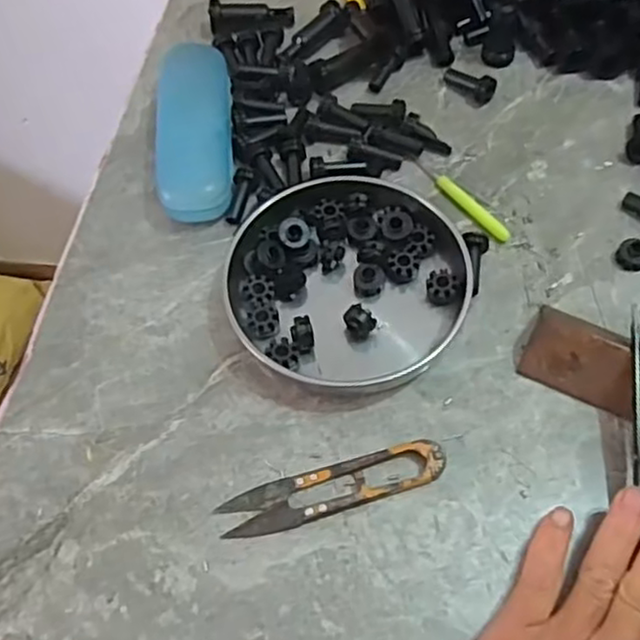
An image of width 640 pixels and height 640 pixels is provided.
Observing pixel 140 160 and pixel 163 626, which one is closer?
pixel 163 626

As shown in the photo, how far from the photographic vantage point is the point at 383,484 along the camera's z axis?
35.6cm

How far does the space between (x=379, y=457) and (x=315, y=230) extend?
14.8 centimetres

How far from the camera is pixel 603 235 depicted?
0.434 metres

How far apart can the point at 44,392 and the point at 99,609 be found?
12.8 centimetres

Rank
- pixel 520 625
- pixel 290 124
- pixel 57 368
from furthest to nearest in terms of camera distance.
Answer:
pixel 290 124 → pixel 57 368 → pixel 520 625

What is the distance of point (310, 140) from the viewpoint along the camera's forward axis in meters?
0.483

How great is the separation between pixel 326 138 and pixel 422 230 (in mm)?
112

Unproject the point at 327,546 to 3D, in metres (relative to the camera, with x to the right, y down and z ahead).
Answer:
(0.004, 0.114, 0.345)

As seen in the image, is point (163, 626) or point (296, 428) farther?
point (296, 428)

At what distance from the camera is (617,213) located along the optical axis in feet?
1.446

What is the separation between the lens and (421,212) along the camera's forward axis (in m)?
0.426

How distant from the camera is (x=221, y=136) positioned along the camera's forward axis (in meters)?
0.458

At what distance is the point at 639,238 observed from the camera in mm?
428

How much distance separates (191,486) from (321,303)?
13.6 centimetres

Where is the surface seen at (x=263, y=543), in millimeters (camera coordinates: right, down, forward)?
(-28, 113, 347)

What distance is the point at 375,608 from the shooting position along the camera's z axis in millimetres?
329

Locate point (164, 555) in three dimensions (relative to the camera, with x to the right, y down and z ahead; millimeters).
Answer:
(-78, 119, 346)

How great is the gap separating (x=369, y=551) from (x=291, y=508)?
0.146 feet

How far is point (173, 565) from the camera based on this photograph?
343 millimetres

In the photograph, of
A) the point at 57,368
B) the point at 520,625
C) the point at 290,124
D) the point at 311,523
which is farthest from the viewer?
the point at 290,124

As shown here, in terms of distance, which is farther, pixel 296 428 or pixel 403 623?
pixel 296 428

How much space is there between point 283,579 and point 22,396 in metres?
0.185
